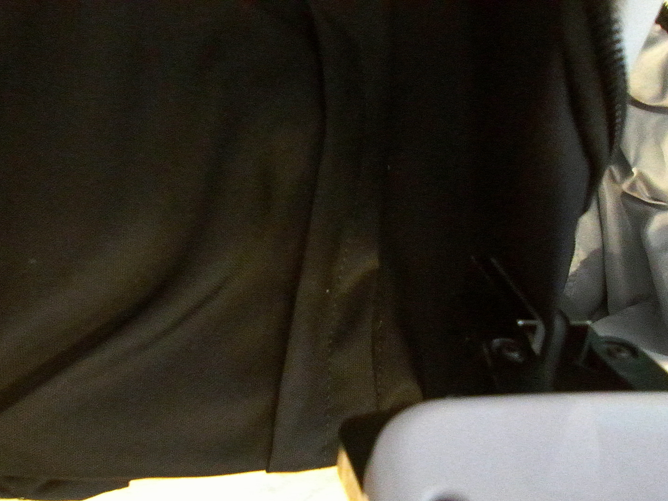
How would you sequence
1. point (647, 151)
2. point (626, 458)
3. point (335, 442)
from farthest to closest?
point (647, 151) → point (335, 442) → point (626, 458)

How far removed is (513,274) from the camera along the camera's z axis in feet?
0.479

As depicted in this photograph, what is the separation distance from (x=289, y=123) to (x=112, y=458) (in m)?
0.156

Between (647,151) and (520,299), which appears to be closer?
(520,299)

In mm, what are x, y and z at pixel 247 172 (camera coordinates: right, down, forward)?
(-37, -34, 208)

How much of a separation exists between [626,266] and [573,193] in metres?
0.221

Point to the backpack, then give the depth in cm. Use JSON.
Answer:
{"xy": [111, 232], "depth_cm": 18.4}

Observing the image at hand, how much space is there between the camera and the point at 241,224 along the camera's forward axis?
0.204 meters

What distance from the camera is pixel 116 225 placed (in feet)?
0.607

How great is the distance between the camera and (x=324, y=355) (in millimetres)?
207

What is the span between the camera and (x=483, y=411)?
3.13 inches

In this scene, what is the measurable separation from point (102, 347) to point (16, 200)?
0.213 ft

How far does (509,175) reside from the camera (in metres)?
0.152

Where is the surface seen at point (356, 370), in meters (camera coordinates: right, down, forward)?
(0.010, 0.052, 0.209)

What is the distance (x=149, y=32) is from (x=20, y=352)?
0.458ft

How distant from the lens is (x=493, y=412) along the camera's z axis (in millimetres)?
79

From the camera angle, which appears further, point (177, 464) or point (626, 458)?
point (177, 464)

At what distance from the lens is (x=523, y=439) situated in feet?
0.245
